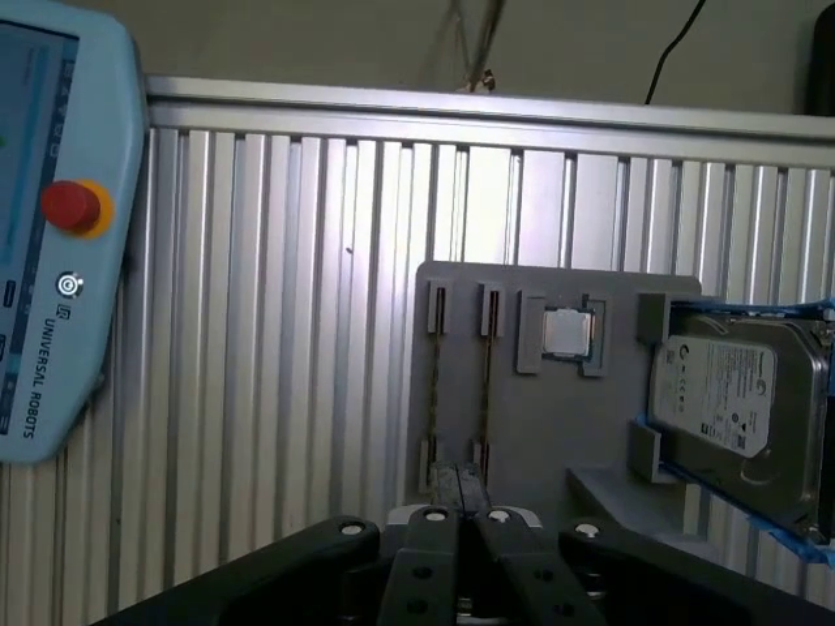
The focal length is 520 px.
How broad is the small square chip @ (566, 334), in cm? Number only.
3.3
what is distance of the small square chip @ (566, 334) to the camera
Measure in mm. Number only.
359
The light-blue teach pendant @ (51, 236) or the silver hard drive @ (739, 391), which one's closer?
silver hard drive
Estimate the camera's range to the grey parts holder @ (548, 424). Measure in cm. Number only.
36.9
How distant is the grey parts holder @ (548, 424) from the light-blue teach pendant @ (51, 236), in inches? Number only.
13.9
